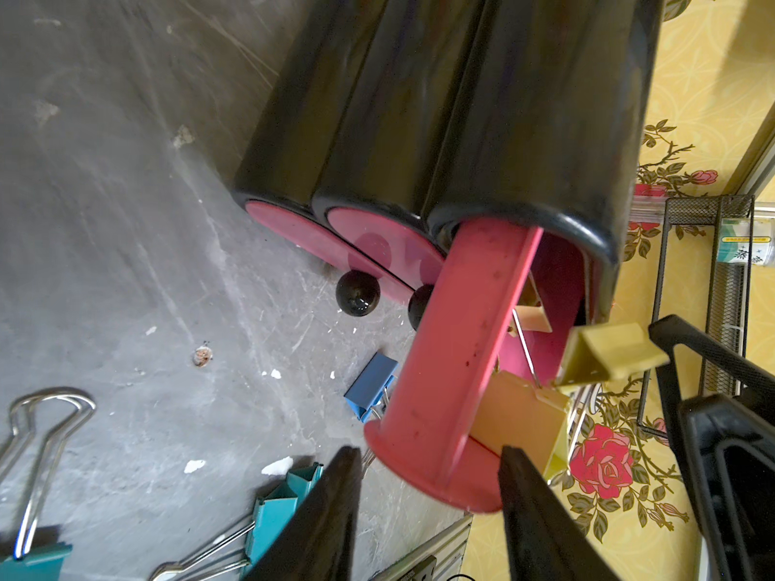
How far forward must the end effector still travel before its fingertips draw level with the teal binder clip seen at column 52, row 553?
About 0.007 m.
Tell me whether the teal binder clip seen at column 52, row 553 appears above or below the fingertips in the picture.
Below.
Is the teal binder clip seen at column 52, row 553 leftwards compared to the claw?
Yes.
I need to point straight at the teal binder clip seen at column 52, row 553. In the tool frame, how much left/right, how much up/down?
0.148 m left, 0.061 m down.
